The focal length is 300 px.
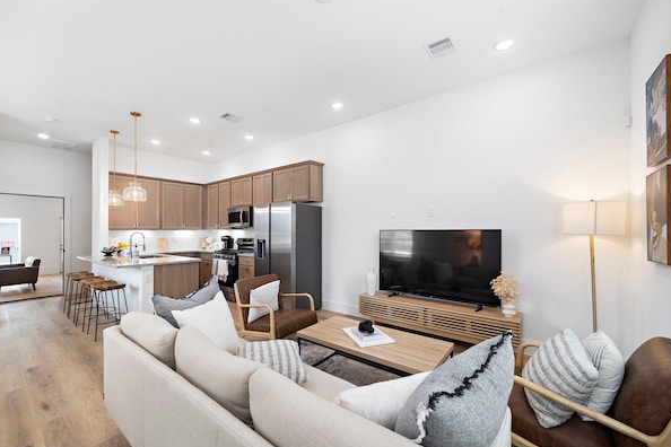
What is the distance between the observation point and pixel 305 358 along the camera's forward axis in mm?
3022

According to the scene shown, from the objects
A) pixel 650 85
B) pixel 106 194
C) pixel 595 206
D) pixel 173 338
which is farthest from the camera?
pixel 106 194

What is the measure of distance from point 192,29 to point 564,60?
360 cm

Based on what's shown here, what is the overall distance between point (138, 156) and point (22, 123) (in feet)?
5.68

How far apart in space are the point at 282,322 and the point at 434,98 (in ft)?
10.9

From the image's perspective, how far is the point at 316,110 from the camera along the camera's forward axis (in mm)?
4273

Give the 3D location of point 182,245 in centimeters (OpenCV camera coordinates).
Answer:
(-362, 52, 698)

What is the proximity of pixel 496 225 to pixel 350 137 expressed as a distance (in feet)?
8.25

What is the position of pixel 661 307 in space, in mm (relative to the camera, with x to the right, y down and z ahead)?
(2169, 561, 1979)

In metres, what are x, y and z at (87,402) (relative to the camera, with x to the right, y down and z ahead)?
(-1.94, 1.40, 2.29)

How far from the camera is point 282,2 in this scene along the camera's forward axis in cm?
229

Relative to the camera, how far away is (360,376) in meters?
2.68

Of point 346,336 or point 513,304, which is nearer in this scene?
point 346,336

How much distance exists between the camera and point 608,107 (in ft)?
9.27

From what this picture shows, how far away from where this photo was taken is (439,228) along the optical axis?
380 centimetres

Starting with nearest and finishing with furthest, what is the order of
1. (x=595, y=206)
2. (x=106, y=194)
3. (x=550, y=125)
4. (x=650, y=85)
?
(x=650, y=85) < (x=595, y=206) < (x=550, y=125) < (x=106, y=194)

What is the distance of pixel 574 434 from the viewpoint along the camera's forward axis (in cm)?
138

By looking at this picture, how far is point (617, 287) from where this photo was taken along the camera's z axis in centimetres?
276

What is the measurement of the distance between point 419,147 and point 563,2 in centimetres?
194

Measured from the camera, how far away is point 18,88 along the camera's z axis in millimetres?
3561

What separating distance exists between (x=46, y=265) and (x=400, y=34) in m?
10.8

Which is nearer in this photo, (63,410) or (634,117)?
(63,410)

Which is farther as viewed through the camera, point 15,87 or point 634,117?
point 15,87
